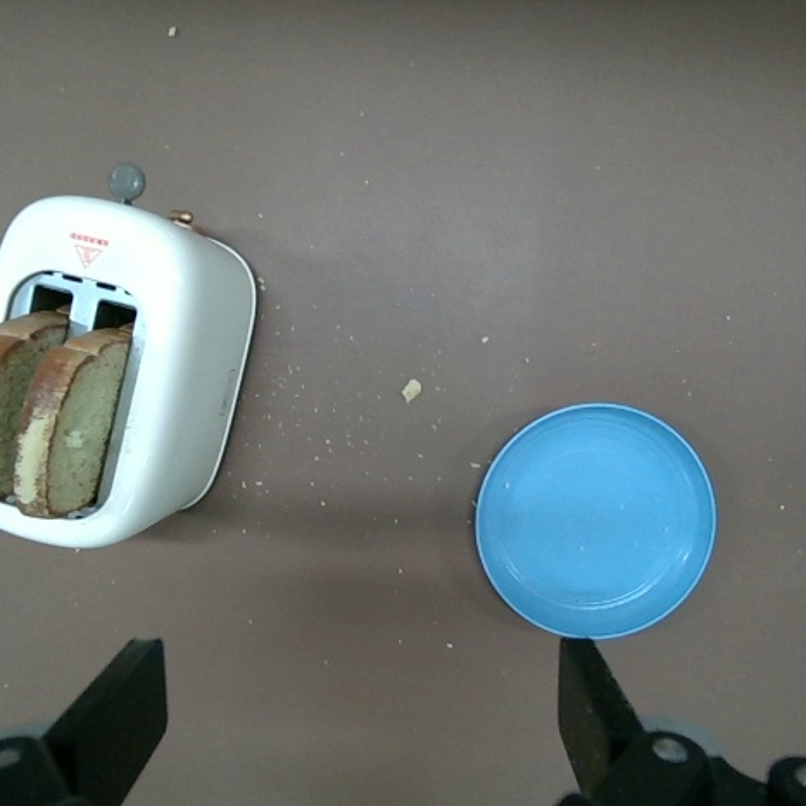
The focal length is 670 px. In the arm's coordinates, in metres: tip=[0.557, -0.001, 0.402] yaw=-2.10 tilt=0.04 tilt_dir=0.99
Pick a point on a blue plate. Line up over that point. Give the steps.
Blue plate: pixel (594, 503)
Where the gripper would land: (412, 429)
Gap right in the image ≈ 0.154 m
Gap up in the image ≈ -0.063 m
Image right, in the arm's axes = (cos(yaw), sin(yaw)) = (cos(-2.10), sin(-2.10)) = (-0.505, -0.863)
Image up, in the arm's axes = (-sin(yaw), cos(yaw)) = (0.863, -0.505)
Move = gap right × image right + gap up × image up = 0.154 × (-0.505, -0.863) + (-0.063) × (0.863, -0.505) = (-0.132, -0.101) m
Target = tip + move = (0.557, -0.001) + (-0.132, -0.101) = (0.425, -0.102) m
Length of the move = √((-0.132)² + (-0.101)²) = 0.166 m
Lined up before the move (within 0.02 m)? 0.166 ≥ 0.02, so no
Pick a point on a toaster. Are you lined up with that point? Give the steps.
Toaster: pixel (102, 258)
Where the gripper would land: (412, 429)
Gap right in the image ≈ -0.184 m
Gap up in the image ≈ 0.130 m
Image right, in the arm's axes = (cos(yaw), sin(yaw)) = (cos(-2.10), sin(-2.10)) = (-0.505, -0.863)
Image up, in the arm's axes = (-sin(yaw), cos(yaw)) = (0.863, -0.505)
Move = gap right × image right + gap up × image up = -0.184 × (-0.505, -0.863) + 0.130 × (0.863, -0.505) = (0.205, 0.093) m
Target = tip + move = (0.557, -0.001) + (0.205, 0.093) = (0.762, 0.092) m
Length of the move = √(0.205² + 0.093²) = 0.225 m
Lined up (within 0.02 m)? 0.225 ≥ 0.02, so no
